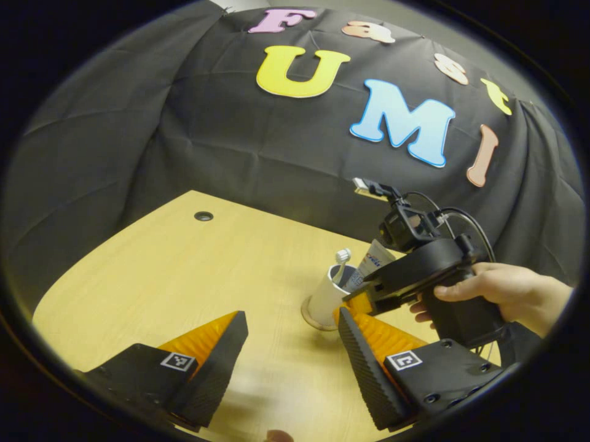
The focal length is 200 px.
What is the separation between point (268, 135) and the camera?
2.332 ft

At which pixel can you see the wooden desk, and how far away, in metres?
(195, 270), 0.340 metres

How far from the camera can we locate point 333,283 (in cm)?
27.6

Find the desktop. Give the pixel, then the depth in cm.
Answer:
[203, 216], 53.8 cm

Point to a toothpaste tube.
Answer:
(372, 258)

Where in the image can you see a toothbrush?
[342, 256]

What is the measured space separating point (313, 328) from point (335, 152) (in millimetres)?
692

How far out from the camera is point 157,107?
23.03 inches

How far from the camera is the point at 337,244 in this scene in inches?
24.30

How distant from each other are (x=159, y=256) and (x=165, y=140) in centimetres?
71.2

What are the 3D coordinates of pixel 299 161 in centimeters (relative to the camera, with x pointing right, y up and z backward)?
(1.9, 26.9, -75.3)

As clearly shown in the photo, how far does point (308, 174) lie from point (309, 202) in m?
0.14

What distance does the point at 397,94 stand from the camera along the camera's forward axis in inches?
22.99

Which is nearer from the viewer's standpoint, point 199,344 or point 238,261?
point 199,344

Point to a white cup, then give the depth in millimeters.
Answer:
(324,298), 287 millimeters

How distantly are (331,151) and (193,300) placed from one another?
721 mm

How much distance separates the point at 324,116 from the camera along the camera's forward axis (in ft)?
2.20

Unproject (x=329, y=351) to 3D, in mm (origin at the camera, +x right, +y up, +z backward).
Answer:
(56, -241, -250)

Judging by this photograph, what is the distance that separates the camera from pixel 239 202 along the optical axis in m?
0.83

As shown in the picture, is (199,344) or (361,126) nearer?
(199,344)

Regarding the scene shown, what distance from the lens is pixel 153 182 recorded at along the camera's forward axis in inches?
31.26

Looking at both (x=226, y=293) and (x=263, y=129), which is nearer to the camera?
(x=226, y=293)
